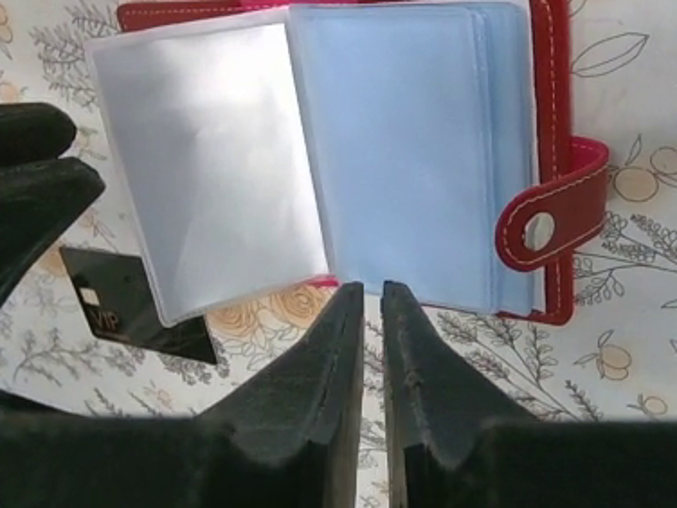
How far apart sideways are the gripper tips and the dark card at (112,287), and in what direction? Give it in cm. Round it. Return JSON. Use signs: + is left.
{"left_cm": 12}

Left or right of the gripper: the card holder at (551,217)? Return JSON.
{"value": "right"}

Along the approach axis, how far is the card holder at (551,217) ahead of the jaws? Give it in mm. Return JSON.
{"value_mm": 25}

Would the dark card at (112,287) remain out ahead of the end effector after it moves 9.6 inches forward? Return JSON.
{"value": false}

